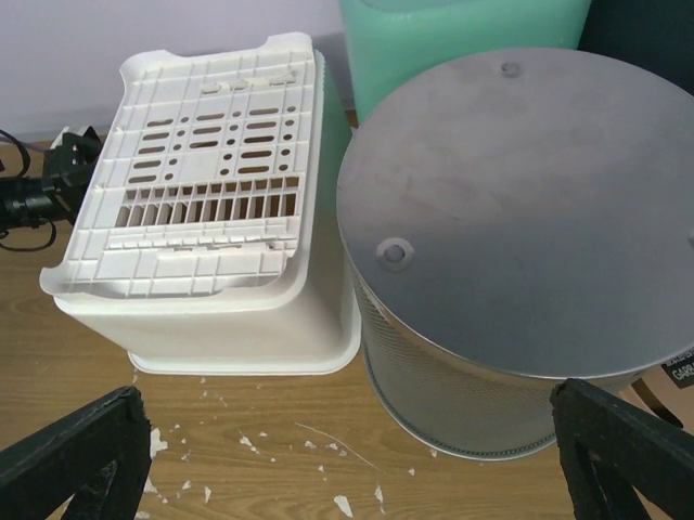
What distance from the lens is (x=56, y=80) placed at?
1.992ft

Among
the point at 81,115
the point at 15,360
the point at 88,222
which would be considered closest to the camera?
the point at 88,222

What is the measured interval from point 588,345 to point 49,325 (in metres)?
0.599

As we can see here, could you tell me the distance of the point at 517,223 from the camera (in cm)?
19.5

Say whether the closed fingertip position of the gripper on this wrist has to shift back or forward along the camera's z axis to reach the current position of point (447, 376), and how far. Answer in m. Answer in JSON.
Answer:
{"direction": "forward", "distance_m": 0.117}

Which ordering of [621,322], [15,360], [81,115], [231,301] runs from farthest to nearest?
1. [81,115]
2. [15,360]
3. [231,301]
4. [621,322]

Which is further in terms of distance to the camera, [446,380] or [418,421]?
[418,421]

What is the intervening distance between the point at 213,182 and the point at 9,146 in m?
0.558

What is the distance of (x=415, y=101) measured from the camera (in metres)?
0.239

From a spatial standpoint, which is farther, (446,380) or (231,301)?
(231,301)

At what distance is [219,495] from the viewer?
16.16 inches

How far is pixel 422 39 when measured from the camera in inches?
11.28

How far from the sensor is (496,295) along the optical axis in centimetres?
18.3

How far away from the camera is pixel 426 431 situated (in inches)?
15.00

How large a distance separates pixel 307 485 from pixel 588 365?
1.054 feet

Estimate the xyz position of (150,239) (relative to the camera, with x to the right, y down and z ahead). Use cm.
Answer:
(-17.5, -1.9, 37.1)

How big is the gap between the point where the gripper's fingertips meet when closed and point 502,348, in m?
0.100

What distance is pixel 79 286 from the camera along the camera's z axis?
36.0 centimetres

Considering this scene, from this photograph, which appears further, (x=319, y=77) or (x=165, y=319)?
(x=319, y=77)

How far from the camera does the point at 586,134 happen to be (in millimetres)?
209

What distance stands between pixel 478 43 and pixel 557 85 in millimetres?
90

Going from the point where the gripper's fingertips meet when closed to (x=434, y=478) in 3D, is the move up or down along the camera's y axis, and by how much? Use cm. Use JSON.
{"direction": "down", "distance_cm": 16.6}

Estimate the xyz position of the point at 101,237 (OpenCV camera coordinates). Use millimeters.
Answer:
(-224, -22, 382)

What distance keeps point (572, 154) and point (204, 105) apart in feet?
1.205

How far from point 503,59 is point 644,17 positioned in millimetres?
129

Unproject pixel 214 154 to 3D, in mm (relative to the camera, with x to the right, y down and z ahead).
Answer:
(-129, -103, 406)

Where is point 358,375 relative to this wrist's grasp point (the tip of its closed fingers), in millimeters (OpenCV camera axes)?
(9, 85, 344)
